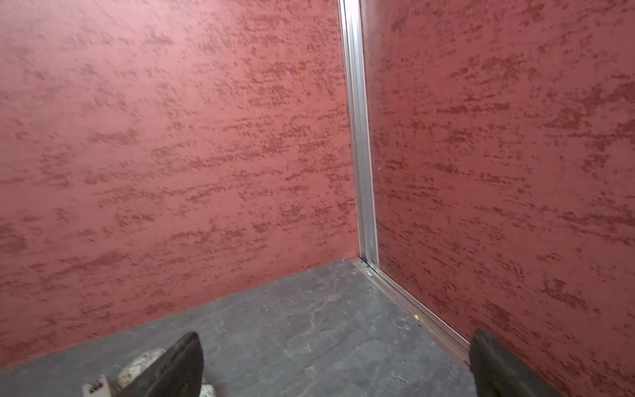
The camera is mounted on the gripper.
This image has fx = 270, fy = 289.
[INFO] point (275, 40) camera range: 0.530 m
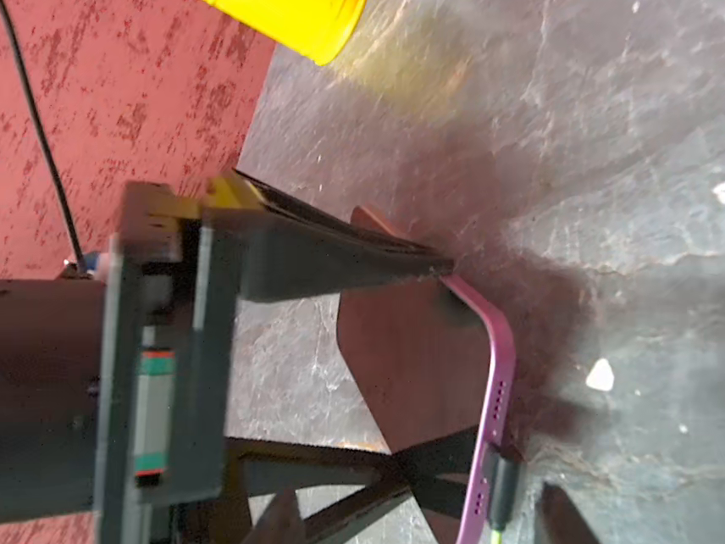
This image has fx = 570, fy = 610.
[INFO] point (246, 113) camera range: 0.679 m
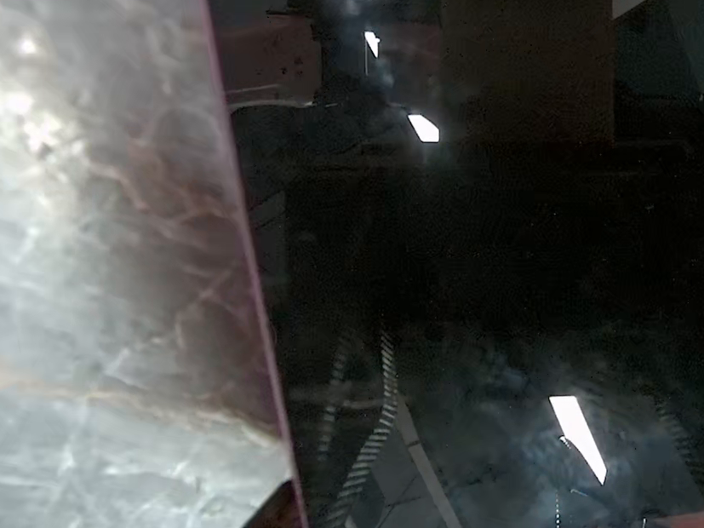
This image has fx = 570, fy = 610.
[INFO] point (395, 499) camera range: 0.093 m
